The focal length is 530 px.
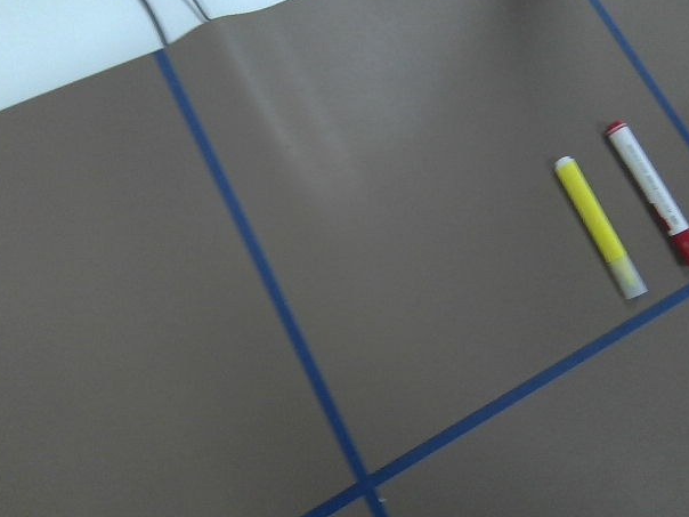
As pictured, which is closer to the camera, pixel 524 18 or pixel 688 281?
pixel 688 281

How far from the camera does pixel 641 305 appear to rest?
1.472 ft

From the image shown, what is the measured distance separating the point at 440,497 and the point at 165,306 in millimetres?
257

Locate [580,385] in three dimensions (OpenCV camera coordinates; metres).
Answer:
(0.191, 0.103, 0.427)

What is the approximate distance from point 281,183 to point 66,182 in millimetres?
174

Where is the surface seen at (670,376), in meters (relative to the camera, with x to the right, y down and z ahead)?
(0.270, 0.098, 0.435)

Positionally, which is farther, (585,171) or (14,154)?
(585,171)

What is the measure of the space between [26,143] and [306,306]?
0.269 metres

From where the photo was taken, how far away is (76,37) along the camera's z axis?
18.72 inches

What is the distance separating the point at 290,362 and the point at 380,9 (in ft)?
1.099

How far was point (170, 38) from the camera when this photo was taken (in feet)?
1.591

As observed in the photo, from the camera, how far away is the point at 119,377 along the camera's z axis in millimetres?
400

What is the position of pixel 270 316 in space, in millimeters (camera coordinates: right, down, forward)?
(-58, 46, 421)

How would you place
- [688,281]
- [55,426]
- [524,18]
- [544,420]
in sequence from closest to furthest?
[55,426] < [544,420] < [688,281] < [524,18]

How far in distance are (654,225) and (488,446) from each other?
0.809ft

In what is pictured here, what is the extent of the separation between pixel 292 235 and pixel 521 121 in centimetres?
23.4

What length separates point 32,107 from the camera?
44.9 centimetres

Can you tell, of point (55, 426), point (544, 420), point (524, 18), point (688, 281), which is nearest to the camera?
point (55, 426)

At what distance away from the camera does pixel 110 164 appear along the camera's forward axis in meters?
0.441

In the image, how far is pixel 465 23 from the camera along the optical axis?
1.650 feet

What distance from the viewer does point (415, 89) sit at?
0.481 m

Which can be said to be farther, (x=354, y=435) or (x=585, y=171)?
(x=585, y=171)

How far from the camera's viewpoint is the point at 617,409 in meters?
0.425
